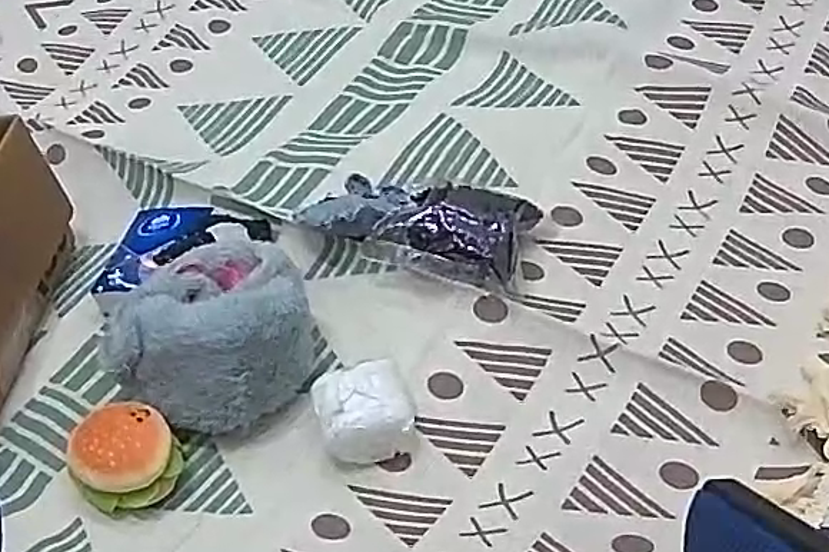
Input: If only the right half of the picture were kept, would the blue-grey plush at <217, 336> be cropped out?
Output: yes
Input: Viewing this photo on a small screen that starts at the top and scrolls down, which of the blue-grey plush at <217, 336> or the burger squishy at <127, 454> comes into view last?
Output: the burger squishy
